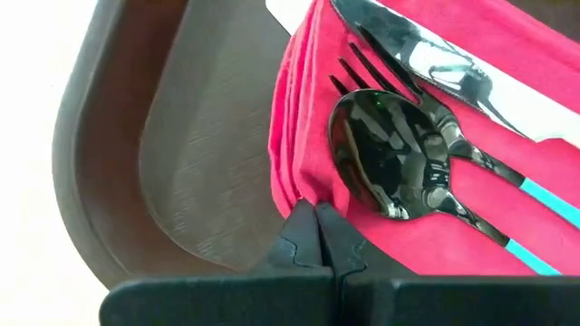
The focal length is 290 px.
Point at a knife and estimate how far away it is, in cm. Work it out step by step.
Position in the image: (468, 78)
Edge pixels: (445, 91), (467, 53)
Span in the image = √((467 − 445)² + (91 − 53)²) = 44 px
Actual span ≈ 2.0 cm
Distance from the camera = focal length × actual span ÷ span in the image = 290 × 2.0 ÷ 44 = 13.2 cm
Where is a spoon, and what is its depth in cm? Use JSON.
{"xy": [390, 150], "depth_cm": 12.1}
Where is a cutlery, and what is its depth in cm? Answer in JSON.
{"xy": [462, 149], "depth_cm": 12.5}
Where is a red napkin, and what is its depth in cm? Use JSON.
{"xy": [433, 244], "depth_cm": 12.5}
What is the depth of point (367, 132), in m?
0.12
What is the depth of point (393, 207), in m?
0.12
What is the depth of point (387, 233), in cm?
12.4
